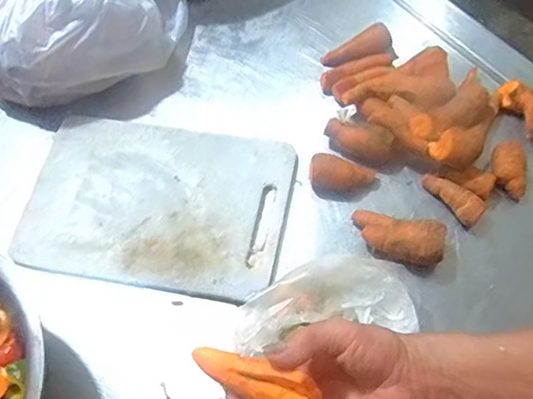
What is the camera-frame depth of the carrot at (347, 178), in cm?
67.6
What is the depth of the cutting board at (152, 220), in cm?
68.7
